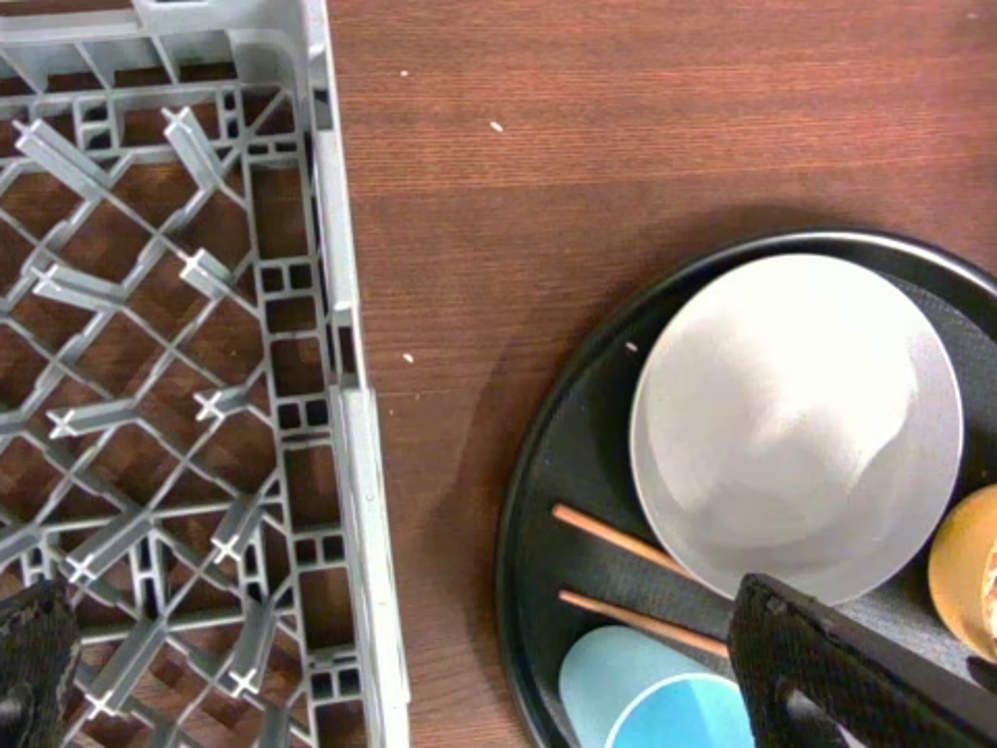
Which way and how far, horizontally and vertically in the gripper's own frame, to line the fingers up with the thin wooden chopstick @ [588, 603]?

Right 9.5 cm, then down 19.3 cm

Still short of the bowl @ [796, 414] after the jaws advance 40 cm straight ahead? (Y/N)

N

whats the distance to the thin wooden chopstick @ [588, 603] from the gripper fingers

29.1 cm

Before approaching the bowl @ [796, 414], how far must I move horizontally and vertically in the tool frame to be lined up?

Right 21.3 cm, then down 10.9 cm

